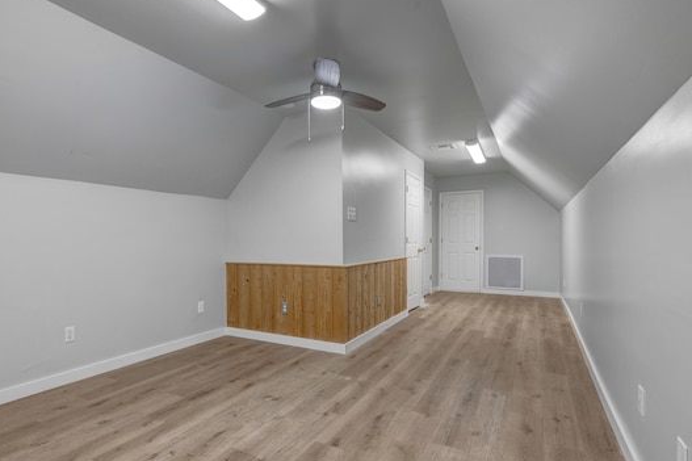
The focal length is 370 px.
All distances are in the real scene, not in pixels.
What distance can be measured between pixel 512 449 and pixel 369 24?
2.51 metres

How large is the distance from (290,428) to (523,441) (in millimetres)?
1307

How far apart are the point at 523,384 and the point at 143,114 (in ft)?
11.8

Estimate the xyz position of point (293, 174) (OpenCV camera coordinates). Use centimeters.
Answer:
(-58, -60, 399)

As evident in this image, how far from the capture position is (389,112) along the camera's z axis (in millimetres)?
3827

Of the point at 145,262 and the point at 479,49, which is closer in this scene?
the point at 479,49

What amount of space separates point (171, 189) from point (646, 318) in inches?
146

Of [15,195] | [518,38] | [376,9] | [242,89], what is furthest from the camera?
[242,89]

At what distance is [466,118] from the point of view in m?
4.03

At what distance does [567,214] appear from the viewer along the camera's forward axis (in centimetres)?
531

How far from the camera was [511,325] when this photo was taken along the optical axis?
490cm

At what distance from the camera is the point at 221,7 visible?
80.5 inches

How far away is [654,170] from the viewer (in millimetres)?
1592

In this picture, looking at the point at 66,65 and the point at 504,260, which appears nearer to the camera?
the point at 66,65

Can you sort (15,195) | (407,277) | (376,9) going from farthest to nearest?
(407,277) > (15,195) > (376,9)

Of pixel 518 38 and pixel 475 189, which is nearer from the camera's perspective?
pixel 518 38

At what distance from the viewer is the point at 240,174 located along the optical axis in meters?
4.21

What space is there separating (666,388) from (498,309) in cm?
472

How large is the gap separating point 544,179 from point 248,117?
3693 mm

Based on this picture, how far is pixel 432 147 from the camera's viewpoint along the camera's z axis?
5381 millimetres

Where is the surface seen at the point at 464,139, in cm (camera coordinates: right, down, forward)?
(151, -116, 494)

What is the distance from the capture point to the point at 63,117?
2.44 metres

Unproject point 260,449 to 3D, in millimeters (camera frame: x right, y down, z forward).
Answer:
(-461, 1174, 1935)
